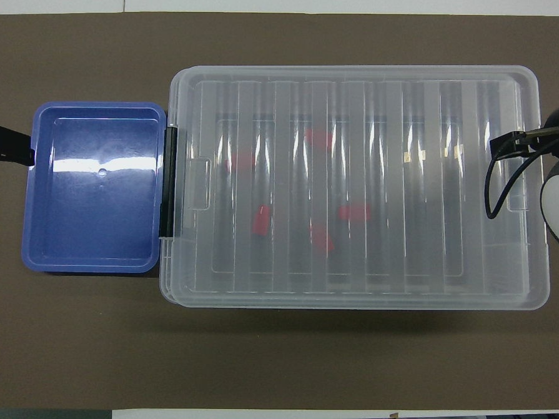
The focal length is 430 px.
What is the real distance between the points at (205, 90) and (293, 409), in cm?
60.7
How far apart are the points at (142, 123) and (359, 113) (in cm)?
45.5
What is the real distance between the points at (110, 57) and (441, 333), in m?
0.869
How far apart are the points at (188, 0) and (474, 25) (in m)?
0.606
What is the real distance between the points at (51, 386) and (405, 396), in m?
0.672
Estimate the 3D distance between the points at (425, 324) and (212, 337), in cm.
41.6
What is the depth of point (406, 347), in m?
0.820
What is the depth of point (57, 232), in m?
0.844
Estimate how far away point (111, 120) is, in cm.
87.0
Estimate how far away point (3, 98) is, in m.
0.882
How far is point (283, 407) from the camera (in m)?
0.813
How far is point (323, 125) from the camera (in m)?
0.694
